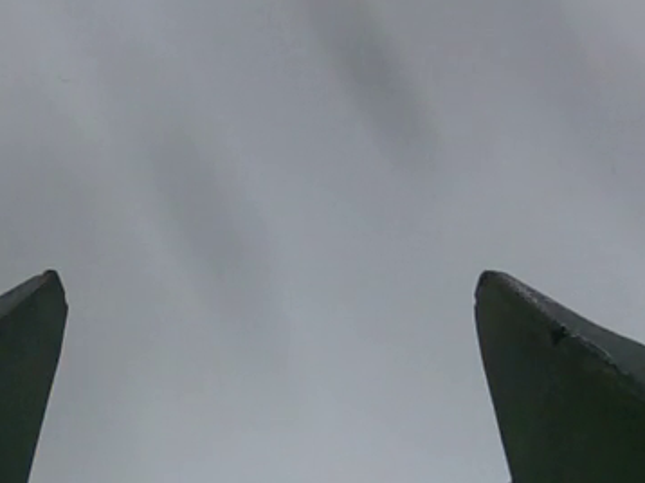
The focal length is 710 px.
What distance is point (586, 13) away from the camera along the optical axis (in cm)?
36.2

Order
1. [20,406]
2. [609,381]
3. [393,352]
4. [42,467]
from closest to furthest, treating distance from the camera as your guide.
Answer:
[609,381] < [20,406] < [42,467] < [393,352]

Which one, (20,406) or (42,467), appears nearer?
(20,406)

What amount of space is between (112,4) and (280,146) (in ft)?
0.301

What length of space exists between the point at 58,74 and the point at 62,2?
0.030m

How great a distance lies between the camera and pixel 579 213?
1.168 feet

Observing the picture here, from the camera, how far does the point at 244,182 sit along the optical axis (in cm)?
29.9

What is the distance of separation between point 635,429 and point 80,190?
0.234 metres

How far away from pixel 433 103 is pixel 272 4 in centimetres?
8.7

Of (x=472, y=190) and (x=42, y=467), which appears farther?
(x=472, y=190)

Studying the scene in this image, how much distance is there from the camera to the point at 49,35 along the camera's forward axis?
0.272 metres

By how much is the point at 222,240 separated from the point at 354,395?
90 millimetres

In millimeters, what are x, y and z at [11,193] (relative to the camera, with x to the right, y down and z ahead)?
(-121, -19, 266)

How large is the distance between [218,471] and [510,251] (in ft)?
0.550

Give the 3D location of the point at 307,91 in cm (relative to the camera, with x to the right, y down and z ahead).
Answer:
(-0.7, -6.7, 31.0)

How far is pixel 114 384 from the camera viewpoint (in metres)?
0.278

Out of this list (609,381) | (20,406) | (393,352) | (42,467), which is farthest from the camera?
(393,352)

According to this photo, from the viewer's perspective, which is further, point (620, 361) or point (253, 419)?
point (253, 419)

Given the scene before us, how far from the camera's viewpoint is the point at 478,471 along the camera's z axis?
0.333 metres

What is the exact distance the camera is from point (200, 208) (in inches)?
11.51

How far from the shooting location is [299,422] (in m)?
0.305

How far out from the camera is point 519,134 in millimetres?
346

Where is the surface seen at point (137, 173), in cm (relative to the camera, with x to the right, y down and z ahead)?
(-7.6, -2.8, 28.3)
